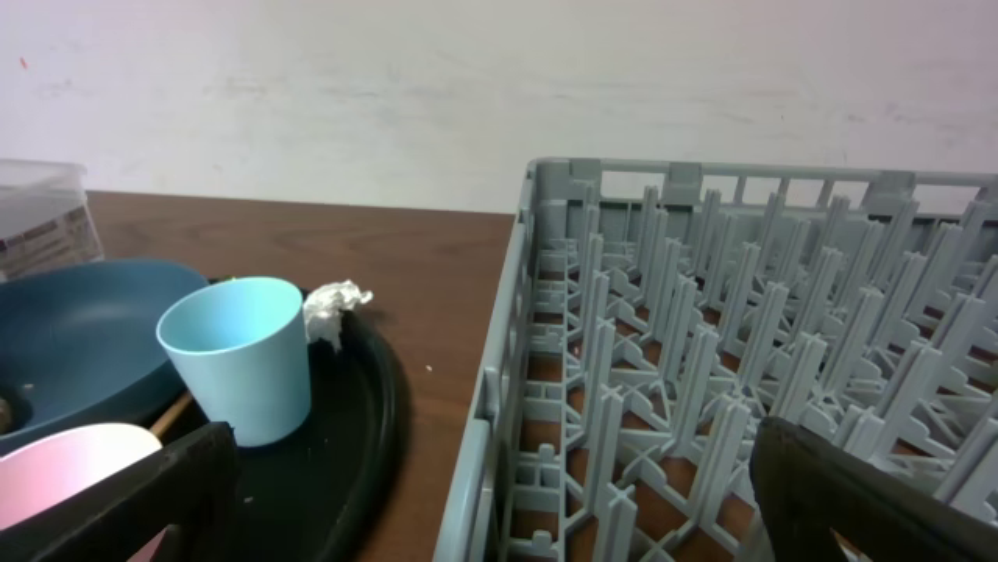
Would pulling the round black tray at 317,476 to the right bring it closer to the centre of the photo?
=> Yes
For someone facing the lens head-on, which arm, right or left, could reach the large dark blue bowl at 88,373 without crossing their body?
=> Right
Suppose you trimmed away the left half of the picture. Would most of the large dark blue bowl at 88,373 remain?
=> No
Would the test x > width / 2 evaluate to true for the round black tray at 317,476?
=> No
